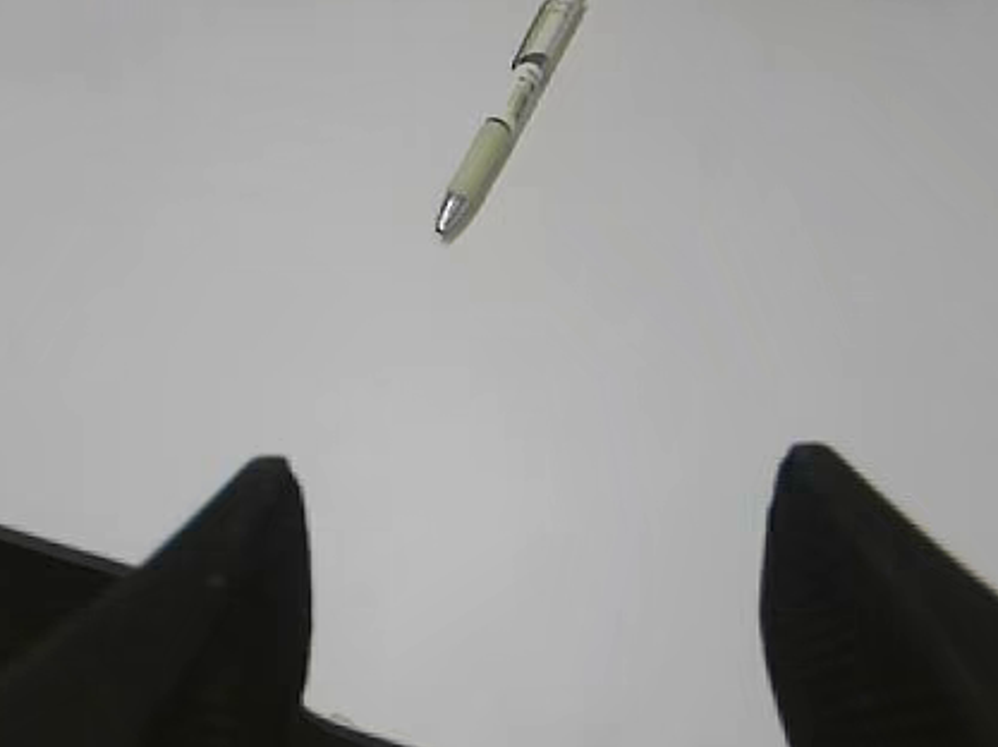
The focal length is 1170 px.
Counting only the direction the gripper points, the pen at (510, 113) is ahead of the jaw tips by 339 mm.
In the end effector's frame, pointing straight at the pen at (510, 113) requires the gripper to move down.
